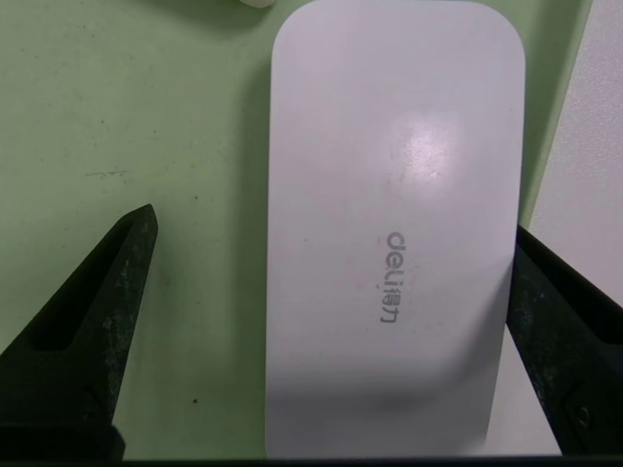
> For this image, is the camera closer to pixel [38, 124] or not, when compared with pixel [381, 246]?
No
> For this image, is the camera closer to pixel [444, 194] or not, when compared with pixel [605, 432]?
No
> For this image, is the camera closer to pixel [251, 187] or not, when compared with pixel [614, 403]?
No
